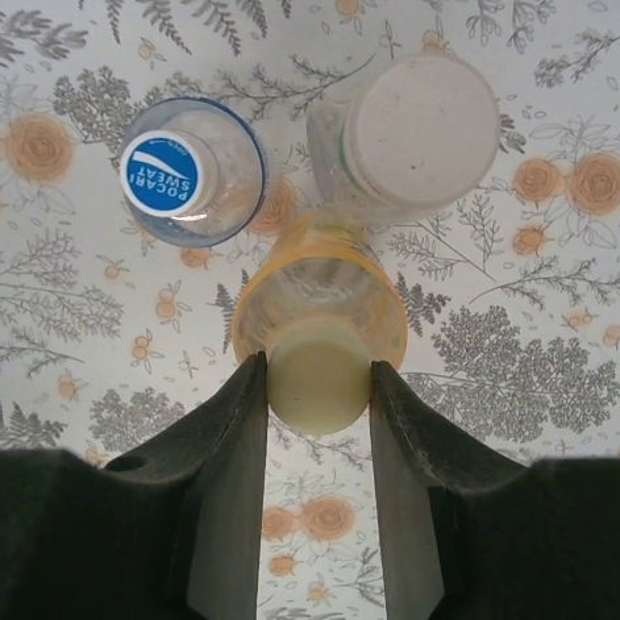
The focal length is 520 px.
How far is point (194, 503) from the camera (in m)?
0.052
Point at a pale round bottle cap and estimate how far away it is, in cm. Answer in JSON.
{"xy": [423, 127], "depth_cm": 13.2}
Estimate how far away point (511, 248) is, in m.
0.345
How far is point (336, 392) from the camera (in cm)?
14.4
